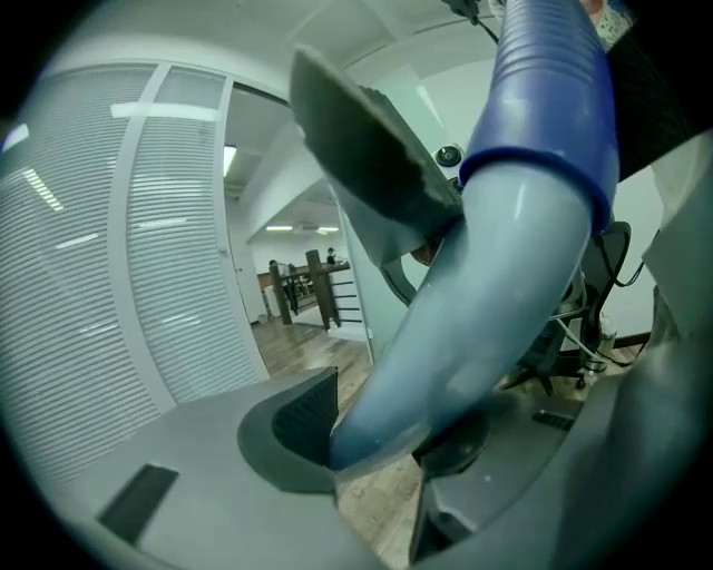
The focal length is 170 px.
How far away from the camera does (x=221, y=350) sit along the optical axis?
0.621 meters

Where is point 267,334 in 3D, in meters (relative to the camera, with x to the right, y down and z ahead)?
(-2.000, 1.052, 3.232)

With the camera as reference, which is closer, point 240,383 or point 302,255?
point 240,383

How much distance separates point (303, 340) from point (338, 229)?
452.8cm

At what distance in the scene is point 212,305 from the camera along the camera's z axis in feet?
2.019

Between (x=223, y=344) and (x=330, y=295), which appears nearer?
(x=223, y=344)

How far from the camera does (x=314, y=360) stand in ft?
6.398

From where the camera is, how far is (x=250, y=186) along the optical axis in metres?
3.294

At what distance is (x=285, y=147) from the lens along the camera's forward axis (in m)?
2.330

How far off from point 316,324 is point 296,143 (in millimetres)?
3294

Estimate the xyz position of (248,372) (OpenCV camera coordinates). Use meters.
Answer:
(-0.575, 0.445, 0.706)

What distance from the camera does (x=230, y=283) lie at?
68.4 centimetres

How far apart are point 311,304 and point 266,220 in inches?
100.10

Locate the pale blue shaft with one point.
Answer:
(491, 279)

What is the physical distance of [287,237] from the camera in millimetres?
4792

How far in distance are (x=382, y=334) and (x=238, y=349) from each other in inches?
45.48

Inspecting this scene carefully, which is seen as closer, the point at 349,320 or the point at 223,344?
the point at 223,344

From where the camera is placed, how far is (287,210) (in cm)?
298.8
